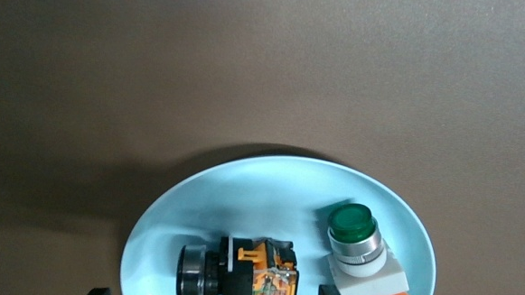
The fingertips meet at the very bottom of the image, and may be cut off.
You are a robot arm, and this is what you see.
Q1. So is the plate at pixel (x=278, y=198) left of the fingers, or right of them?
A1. My answer: right.

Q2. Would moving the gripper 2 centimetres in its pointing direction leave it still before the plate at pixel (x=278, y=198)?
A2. yes

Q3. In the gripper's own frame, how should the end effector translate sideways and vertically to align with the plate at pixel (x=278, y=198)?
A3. Move the gripper 3.3 centimetres to the right and 3.9 centimetres up.

